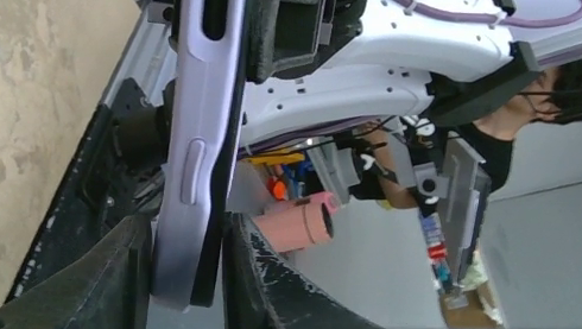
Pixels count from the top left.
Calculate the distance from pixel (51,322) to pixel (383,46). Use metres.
I get 0.364 metres.

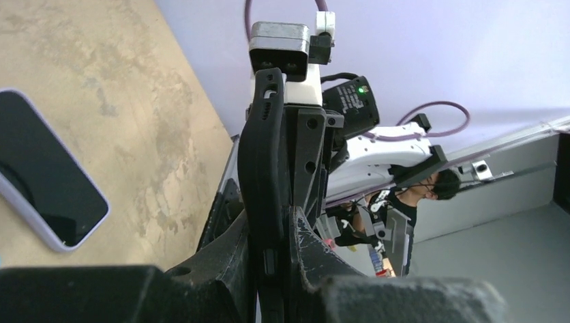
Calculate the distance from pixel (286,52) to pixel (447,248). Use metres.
I get 3.646 metres.

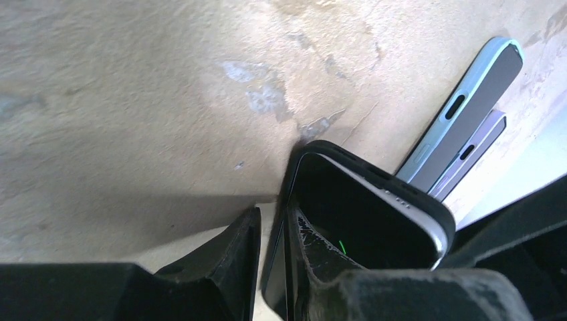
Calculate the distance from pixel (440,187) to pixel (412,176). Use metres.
I get 0.114 metres.

